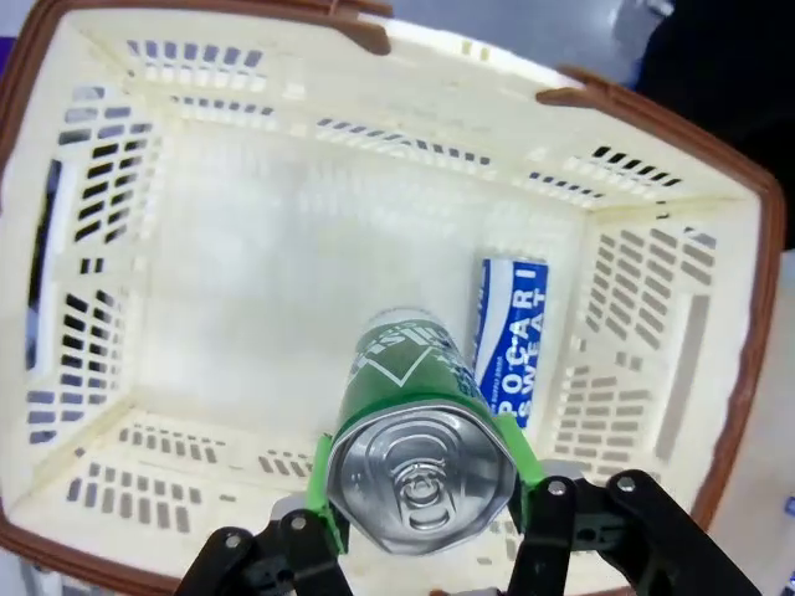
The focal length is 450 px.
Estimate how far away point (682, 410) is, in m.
0.23
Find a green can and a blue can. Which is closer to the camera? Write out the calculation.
Green can: pixel (420, 477), depth ≈ 11.1 cm
Blue can: pixel (512, 301), depth ≈ 32.3 cm
Comparison: 11.1 < 32.3
Answer: green can
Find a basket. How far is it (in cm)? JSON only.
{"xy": [239, 176], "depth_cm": 32.5}
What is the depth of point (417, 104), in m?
0.21
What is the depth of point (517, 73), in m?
0.16
